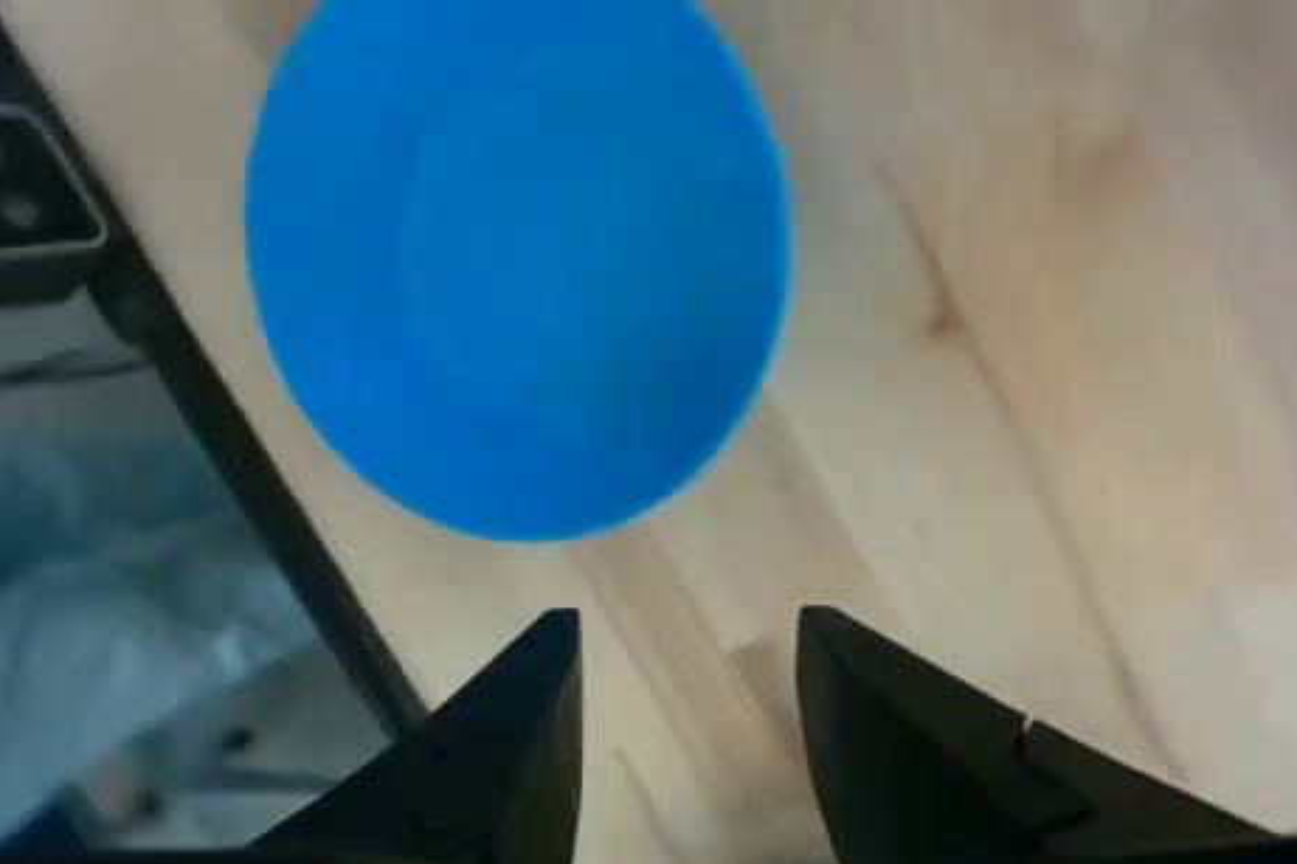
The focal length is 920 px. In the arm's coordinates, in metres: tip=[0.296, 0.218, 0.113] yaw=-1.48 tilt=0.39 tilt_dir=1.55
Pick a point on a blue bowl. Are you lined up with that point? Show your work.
Blue bowl: pixel (519, 223)
Going straight down, the gripper lands at: (864, 435)
Gap right in the image ≈ -0.083 m
Gap up in the image ≈ 0.047 m
Image right, in the arm's axes = (cos(yaw), sin(yaw)) = (cos(-1.48), sin(-1.48)) = (0.091, -0.996)
Image up, in the arm's axes = (-sin(yaw), cos(yaw)) = (0.996, 0.091)
Move = gap right · image right + gap up · image up = -0.083 · (0.091, -0.996) + 0.047 · (0.996, 0.091) = (0.039, 0.087) m
New position = tip + move = (0.296, 0.218) + (0.039, 0.087) = (0.335, 0.305) m
Distance to move = √(0.039² + 0.087²) = 0.095 m
Lined up (within 0.02 m)? 0.095 ≥ 0.02, so no
